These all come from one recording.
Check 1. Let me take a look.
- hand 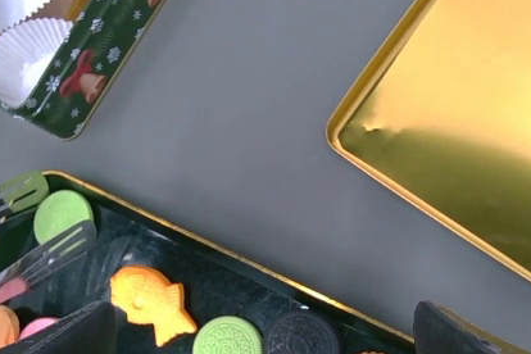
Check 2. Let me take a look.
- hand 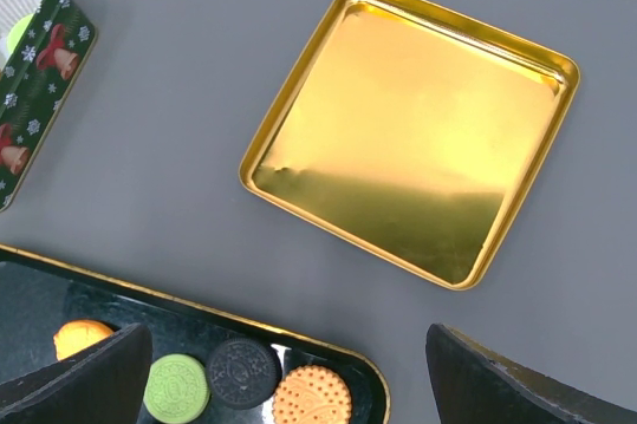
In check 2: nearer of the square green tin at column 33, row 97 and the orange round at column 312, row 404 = The orange round
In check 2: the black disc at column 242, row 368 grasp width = 5 centimetres
